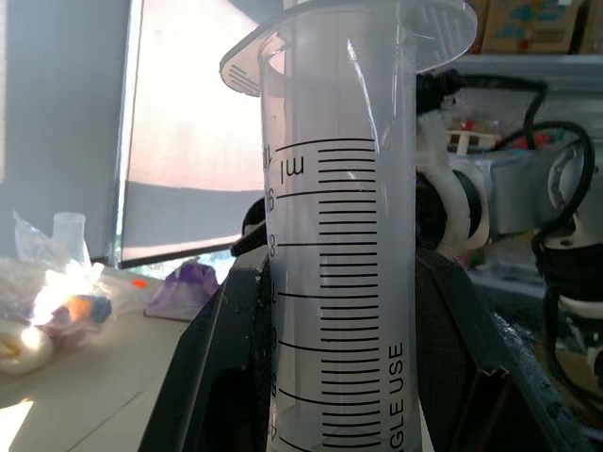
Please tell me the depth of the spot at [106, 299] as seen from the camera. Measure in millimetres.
approximately 479 millimetres
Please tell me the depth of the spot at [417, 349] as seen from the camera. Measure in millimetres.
approximately 83 millimetres
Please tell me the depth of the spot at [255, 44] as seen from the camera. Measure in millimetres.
approximately 89 millimetres
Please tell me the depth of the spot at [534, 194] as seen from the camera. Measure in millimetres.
approximately 260 millimetres
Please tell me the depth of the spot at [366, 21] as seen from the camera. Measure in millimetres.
approximately 78 millimetres
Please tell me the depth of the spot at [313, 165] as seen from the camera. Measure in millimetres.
approximately 79 millimetres
